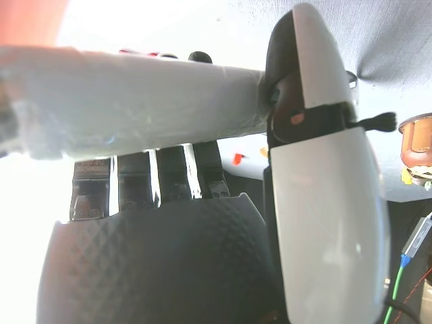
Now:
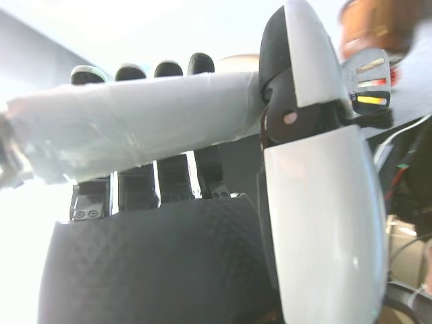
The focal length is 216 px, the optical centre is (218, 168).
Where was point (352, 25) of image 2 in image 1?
[417, 143]
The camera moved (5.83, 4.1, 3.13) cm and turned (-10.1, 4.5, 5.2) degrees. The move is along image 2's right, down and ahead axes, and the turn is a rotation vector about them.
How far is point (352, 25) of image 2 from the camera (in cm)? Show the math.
Match in image 1: (417, 143)
Lens distortion: too large to triangulate
Depth ≈ 16.3 cm
